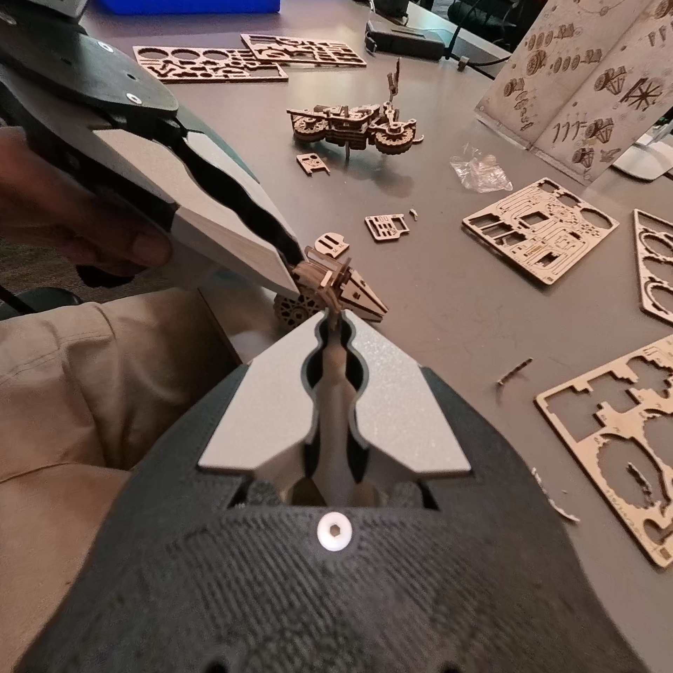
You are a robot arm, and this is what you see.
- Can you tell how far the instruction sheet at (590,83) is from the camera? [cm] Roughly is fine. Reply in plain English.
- It's 31cm away.
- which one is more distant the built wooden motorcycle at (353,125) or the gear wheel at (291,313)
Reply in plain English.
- My answer is the built wooden motorcycle.
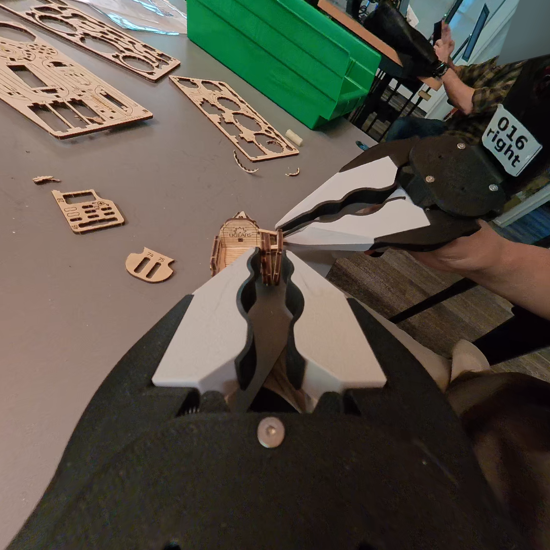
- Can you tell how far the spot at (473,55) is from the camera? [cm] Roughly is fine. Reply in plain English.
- It's 412cm away.
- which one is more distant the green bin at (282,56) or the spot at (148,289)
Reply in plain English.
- My answer is the green bin at (282,56).
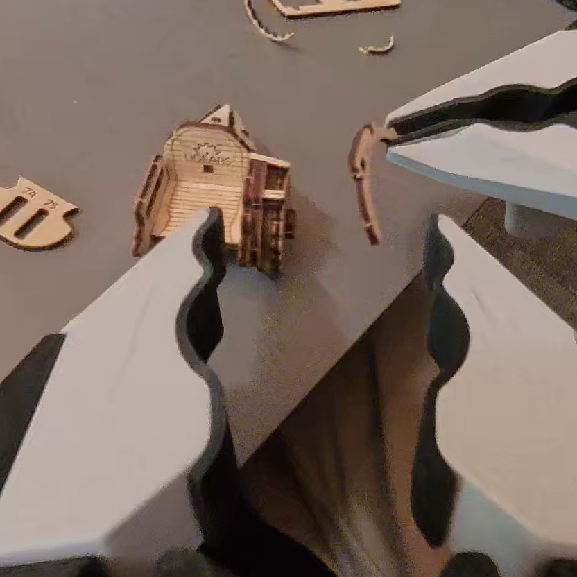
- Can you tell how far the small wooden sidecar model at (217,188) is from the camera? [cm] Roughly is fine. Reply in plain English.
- It's 18cm away.
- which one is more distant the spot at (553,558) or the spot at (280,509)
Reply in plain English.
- My answer is the spot at (280,509).
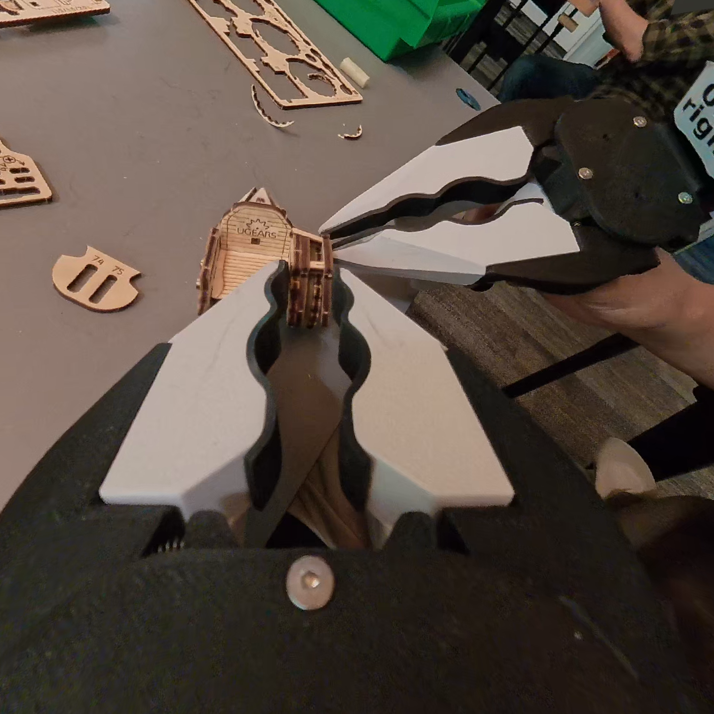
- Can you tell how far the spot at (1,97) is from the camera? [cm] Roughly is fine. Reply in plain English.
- It's 14cm away.
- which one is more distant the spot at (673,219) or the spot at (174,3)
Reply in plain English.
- My answer is the spot at (174,3).
